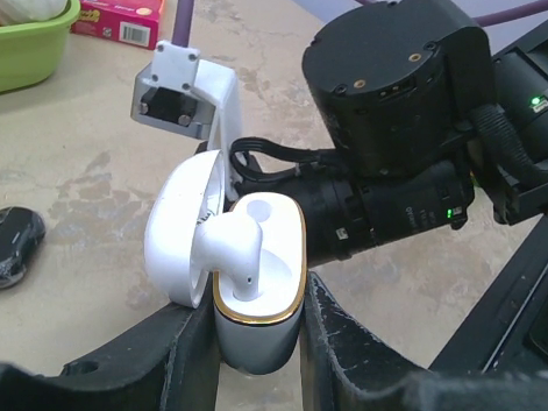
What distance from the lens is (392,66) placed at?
0.539 feet

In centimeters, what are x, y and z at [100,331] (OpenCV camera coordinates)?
(-11.9, 8.7, 31.5)

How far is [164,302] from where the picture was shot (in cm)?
34.4

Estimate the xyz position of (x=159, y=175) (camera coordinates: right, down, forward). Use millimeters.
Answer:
(-109, -29, 436)

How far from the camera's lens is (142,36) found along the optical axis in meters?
0.57

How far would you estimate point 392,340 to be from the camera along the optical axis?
381 millimetres

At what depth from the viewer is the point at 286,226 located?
0.12m

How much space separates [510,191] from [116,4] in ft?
1.73

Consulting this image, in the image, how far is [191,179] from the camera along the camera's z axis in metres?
0.11

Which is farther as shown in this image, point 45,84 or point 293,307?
point 45,84

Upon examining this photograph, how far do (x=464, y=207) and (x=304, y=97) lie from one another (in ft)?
1.40

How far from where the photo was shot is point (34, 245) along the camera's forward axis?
1.084 ft

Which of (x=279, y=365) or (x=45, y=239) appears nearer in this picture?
(x=279, y=365)

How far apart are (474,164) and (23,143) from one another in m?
0.38

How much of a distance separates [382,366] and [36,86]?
1.645 feet

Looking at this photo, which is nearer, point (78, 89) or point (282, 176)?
point (282, 176)

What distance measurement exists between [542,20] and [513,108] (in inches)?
21.41

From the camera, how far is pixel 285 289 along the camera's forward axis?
0.11 metres

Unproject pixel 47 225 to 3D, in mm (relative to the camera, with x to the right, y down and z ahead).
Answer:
(-179, 16, 361)

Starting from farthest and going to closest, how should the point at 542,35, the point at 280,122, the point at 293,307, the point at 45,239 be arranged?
the point at 280,122, the point at 45,239, the point at 542,35, the point at 293,307

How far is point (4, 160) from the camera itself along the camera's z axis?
39.3 cm

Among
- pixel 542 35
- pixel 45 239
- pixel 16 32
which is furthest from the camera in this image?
pixel 16 32

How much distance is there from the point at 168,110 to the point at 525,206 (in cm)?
17.3
